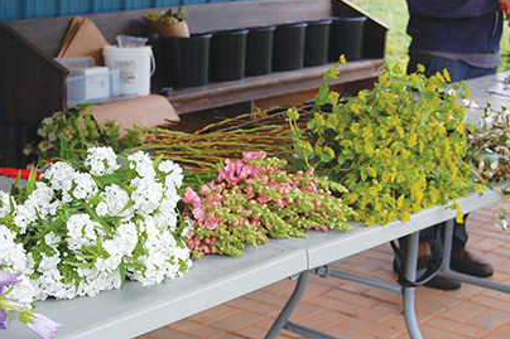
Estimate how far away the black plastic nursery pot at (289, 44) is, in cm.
608.2
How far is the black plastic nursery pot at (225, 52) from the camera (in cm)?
555.5
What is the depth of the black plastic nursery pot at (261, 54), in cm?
587.9
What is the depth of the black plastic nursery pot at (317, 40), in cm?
632.8
